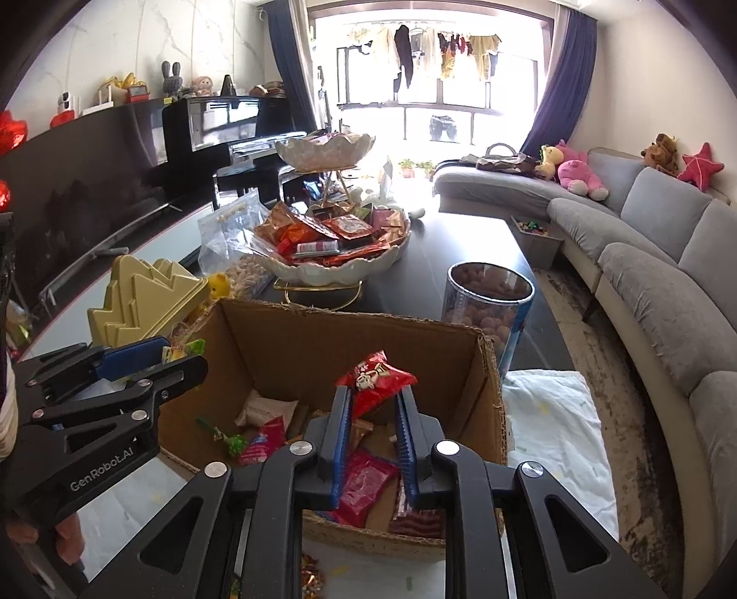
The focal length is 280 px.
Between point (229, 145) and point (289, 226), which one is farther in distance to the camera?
point (229, 145)

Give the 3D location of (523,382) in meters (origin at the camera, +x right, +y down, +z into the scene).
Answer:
(0.197, 0.084, 0.326)

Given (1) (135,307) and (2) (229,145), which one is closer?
(1) (135,307)

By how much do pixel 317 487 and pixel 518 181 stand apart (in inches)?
73.86

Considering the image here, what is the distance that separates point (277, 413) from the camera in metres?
0.27

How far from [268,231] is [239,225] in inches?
3.29

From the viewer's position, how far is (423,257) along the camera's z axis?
618 mm

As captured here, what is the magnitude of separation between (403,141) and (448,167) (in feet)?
7.17

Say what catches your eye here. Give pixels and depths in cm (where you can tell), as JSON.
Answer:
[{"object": "grey sofa", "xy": [668, 276]}, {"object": "red snack packet", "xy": [375, 378], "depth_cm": 11.0}]

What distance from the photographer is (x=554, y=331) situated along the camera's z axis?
1.372ft

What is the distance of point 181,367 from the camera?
123 mm

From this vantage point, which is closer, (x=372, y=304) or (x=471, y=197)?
(x=372, y=304)

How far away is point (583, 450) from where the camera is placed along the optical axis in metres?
0.24

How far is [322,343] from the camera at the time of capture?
0.23m

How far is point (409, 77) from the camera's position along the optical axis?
2.16 m

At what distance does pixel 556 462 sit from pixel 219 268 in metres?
0.57

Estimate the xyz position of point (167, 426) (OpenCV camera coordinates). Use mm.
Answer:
(-160, 85, 167)

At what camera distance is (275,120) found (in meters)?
1.99
